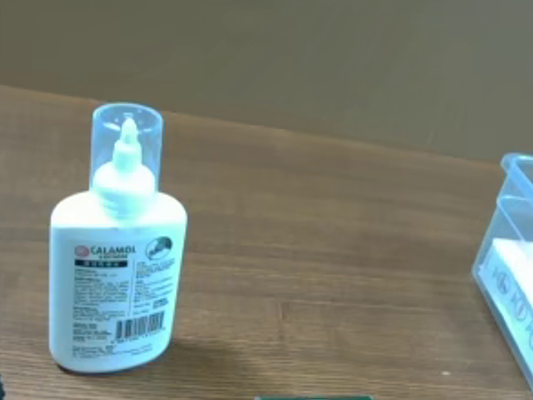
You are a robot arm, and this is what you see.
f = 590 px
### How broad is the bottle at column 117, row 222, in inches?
Around 2.4 inches across.

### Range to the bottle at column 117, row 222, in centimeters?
Around 26.2 centimeters.

